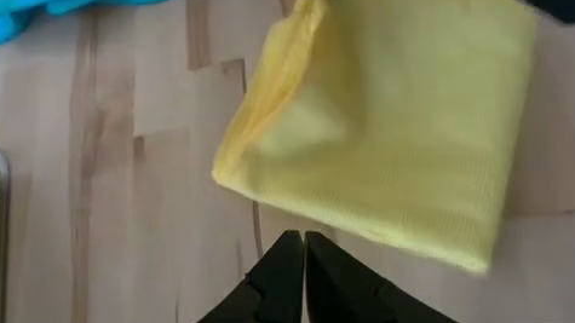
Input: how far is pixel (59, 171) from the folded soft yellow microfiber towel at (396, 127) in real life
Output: About 239 mm
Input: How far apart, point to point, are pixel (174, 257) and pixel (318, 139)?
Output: About 114 mm
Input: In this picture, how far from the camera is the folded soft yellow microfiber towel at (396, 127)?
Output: About 223 mm
